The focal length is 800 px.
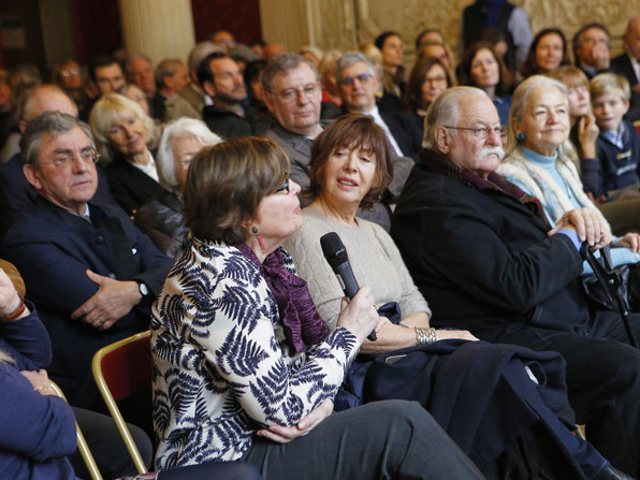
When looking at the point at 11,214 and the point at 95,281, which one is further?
the point at 11,214

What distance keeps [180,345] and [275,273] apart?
1.16 feet

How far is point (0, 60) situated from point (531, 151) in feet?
32.5

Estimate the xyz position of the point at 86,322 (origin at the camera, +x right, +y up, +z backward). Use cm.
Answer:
(-75, -27, -260)

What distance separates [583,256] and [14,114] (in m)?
3.26

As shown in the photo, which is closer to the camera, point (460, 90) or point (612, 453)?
point (612, 453)

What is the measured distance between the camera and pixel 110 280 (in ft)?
8.66

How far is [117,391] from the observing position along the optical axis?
2124mm

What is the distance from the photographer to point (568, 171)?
11.6 feet

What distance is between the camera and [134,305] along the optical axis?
266 centimetres

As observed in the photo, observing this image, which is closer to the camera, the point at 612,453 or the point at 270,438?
the point at 270,438

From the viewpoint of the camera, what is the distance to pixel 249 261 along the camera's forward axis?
72.9 inches

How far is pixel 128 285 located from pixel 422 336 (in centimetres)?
98

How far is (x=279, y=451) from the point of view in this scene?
181 centimetres

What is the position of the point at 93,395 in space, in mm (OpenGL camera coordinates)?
(-705, -486, -2512)

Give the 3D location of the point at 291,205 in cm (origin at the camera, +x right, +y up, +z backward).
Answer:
(-7, 8, -196)

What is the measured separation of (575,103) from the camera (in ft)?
15.1

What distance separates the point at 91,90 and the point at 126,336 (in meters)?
4.71

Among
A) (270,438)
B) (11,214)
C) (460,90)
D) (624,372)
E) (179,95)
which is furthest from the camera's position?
(179,95)

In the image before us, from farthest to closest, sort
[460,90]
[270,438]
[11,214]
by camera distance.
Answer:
[11,214] > [460,90] > [270,438]

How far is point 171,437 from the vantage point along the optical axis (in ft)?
6.01

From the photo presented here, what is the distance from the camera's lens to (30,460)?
5.13 feet

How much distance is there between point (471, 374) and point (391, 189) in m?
1.80
